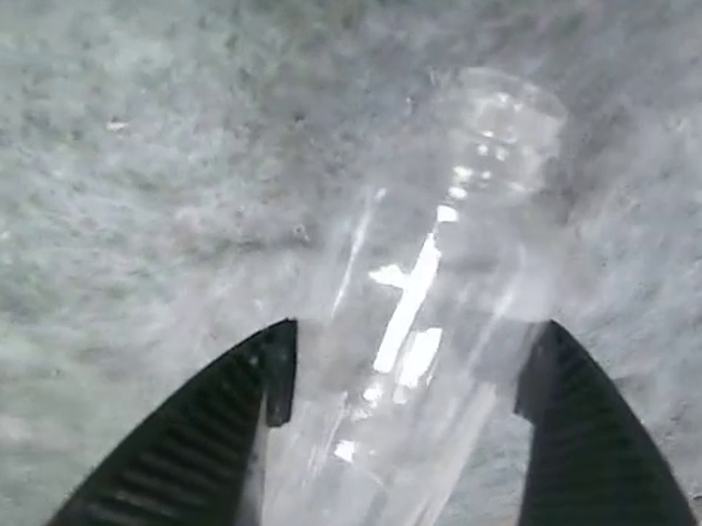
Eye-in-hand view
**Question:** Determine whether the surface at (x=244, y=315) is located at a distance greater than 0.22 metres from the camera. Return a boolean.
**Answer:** false

